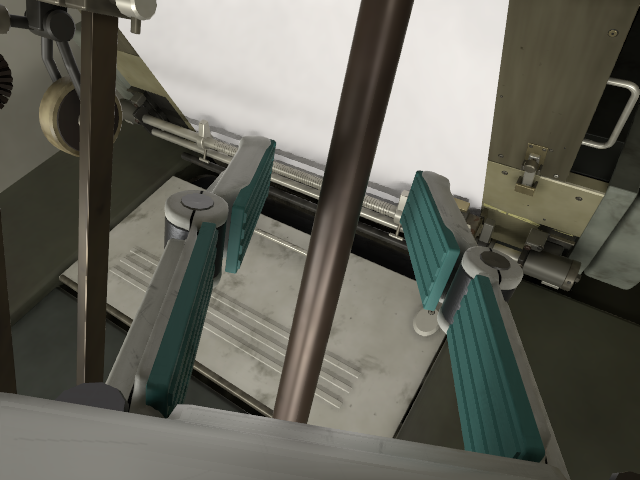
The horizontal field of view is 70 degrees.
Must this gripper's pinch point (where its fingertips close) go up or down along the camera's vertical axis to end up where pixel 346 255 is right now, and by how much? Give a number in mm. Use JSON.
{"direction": "down", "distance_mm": 20}

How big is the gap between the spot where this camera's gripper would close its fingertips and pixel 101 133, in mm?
154

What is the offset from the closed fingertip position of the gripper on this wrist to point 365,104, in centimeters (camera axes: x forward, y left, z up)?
(-2.2, -0.7, 3.0)

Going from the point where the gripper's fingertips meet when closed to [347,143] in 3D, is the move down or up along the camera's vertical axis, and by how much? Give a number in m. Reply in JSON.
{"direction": "up", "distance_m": 0.019}

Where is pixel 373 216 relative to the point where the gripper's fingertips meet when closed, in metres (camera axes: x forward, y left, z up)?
(0.713, -0.095, 0.031)

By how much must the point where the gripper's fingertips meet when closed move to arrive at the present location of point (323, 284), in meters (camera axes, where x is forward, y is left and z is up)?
(0.004, 0.006, -0.031)

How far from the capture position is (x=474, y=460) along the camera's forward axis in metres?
0.061

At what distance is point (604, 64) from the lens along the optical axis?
1.415 ft

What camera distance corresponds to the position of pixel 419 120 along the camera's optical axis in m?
0.648

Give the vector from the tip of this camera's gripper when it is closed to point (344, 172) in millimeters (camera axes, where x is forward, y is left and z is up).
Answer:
(-13, -1, 9)

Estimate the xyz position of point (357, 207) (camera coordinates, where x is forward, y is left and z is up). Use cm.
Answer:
(16.6, -1.4, 1.2)

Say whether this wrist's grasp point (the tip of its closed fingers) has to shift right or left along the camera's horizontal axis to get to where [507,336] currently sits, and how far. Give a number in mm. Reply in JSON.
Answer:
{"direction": "right", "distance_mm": 35}

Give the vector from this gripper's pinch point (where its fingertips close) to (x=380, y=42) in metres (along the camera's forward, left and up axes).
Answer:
(-0.029, -0.011, 0.047)

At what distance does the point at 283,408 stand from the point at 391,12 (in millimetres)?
159

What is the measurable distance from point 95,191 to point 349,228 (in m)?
0.167

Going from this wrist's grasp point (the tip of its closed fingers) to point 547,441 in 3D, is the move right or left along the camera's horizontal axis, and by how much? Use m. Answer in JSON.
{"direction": "right", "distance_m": 0.034}

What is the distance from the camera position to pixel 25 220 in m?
1.102

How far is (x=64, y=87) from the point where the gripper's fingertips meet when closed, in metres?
0.189

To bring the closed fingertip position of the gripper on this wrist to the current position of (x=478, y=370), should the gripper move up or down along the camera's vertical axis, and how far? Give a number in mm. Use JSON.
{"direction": "down", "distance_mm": 44}
